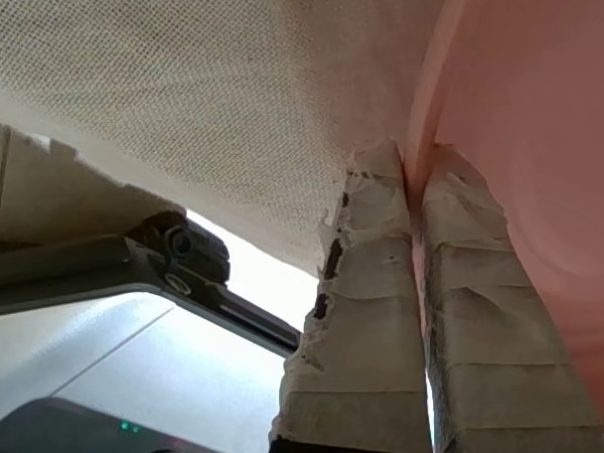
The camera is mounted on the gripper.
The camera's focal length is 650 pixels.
Q1. Q: distance between point (x=183, y=418) and point (x=103, y=230) (inches)? Leave out the unit.
A1. 9.9

Q2. Can you tell how much farther the camera is from point (x=183, y=418) than from point (x=588, y=5) (inches)? Leave out the unit.
A2. 12.8

Q3. How far is point (x=177, y=426) from point (x=265, y=354) (inches)? Leave out the unit.
A3. 3.2

Q4. Depth estimate for point (x=103, y=230), please. Answer in inches. Leave out the unit.
A4. 25.9

Q5. Which is at less depth: point (x=265, y=354) or point (x=259, y=194)?
A5. point (x=259, y=194)

Q6. What is the distance between the camera and point (x=177, y=426) (inches)? Leave out the unit.
A6. 18.7

